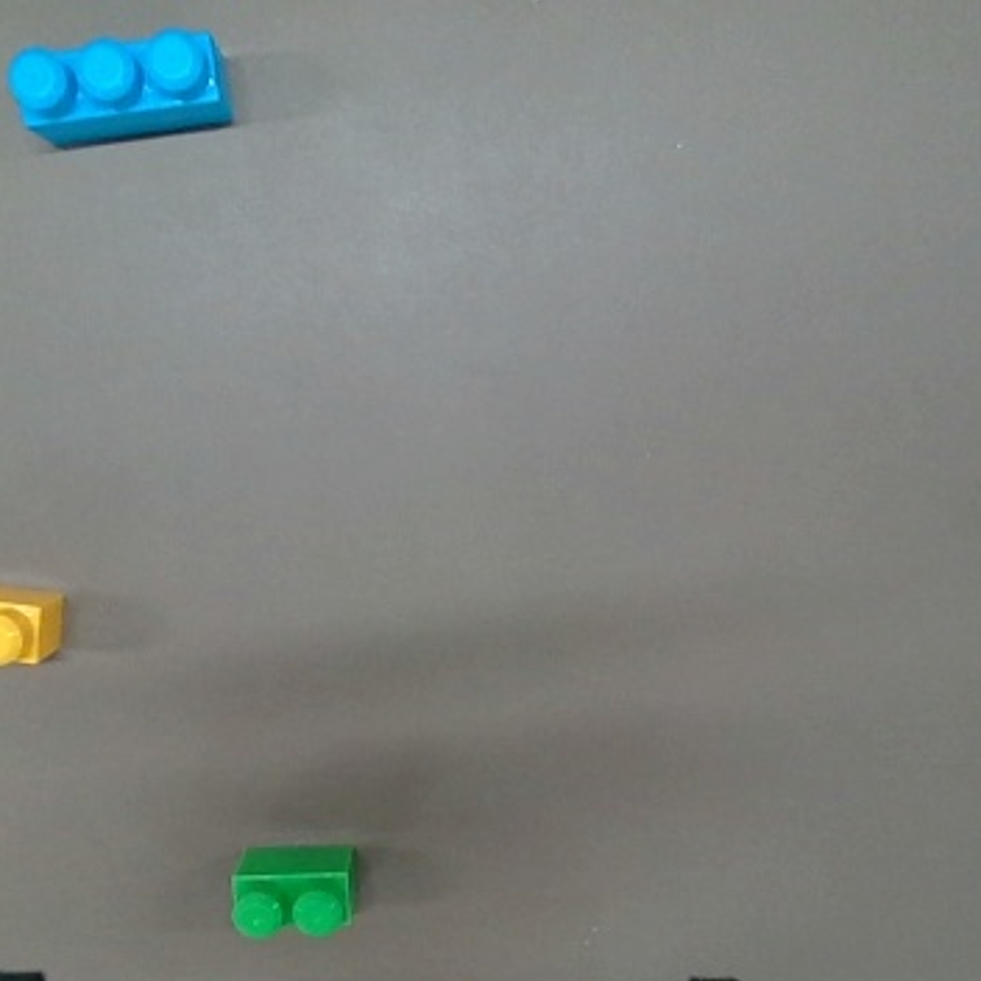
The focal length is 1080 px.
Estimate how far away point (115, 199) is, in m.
0.552
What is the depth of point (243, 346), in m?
0.566
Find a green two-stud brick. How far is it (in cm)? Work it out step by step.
Location: (299, 884)
Opposite edges: (232, 893), (355, 893)
Size in the image = 355 − 232 = 123 px
Physical size ≈ 6.6 cm
Depth = focal length × physical size / size in the image = 1080 × 6.6 / 123 = 58.0 cm
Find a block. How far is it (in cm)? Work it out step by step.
Location: (107, 90)
Opposite edges: (17, 102), (224, 75)
Size in the image = √((224 − 17)² + (102 − 75)²) = 209 px
Physical size ≈ 9.7 cm
Depth = focal length × physical size / size in the image = 1080 × 9.7 / 209 = 50.1 cm
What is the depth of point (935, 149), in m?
0.549
